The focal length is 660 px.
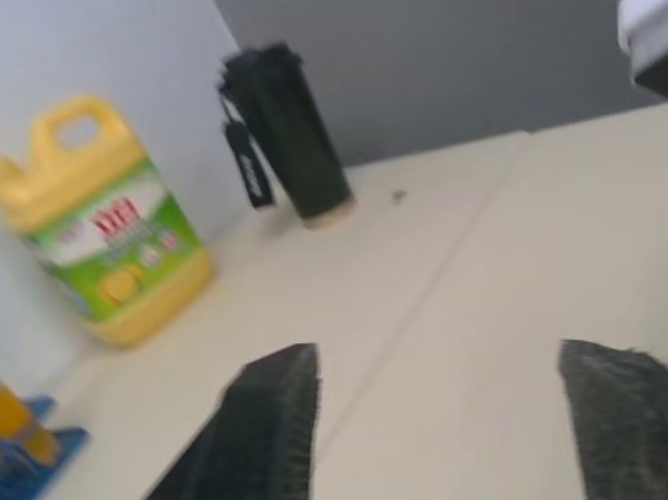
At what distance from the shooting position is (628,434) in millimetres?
74

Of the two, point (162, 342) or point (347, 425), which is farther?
point (162, 342)

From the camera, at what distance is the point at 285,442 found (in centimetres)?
7.2

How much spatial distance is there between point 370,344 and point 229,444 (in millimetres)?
368

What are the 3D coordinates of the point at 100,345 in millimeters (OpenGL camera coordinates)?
(-223, -93, -640)

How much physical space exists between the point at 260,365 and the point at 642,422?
0.049 m

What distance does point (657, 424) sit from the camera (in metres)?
0.068

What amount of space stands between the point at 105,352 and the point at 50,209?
150 millimetres

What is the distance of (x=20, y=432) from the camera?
46.9cm

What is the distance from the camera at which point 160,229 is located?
606mm

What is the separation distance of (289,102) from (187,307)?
21.3 centimetres

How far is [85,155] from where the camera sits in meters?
0.574

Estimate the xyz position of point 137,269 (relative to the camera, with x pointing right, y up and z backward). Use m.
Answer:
(-0.172, -0.018, -0.592)

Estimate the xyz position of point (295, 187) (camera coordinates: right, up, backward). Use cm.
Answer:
(-3.6, 5.9, -64.7)

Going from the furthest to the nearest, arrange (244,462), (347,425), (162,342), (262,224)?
(262,224)
(162,342)
(347,425)
(244,462)

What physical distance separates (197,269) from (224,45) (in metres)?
0.307

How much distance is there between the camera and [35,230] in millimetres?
552

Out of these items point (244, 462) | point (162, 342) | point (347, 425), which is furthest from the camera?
point (162, 342)

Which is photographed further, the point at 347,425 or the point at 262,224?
the point at 262,224

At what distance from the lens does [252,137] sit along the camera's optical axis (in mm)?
639

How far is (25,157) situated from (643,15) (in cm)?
57.8

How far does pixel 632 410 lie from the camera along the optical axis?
0.073 m

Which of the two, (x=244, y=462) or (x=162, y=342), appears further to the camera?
(x=162, y=342)
